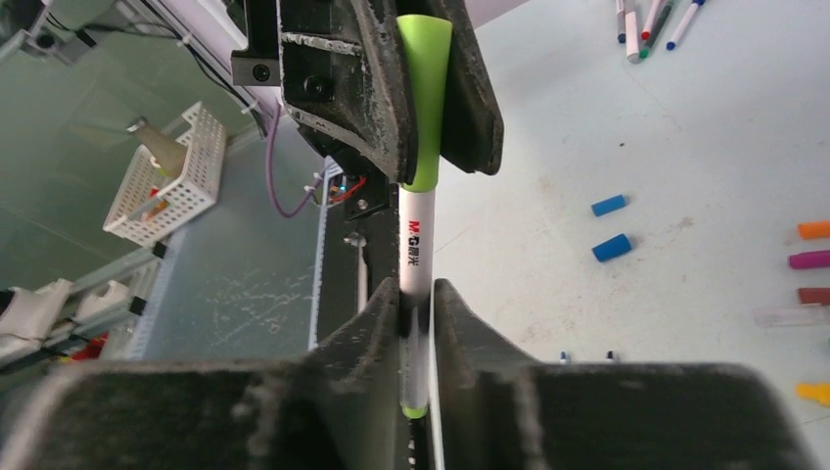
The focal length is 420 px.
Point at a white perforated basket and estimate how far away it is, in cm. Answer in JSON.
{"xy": [188, 193], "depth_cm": 78.2}
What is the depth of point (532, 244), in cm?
43.7
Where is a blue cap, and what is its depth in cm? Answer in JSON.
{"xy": [615, 247], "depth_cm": 38.2}
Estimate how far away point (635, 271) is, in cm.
37.0
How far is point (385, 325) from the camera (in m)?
0.103
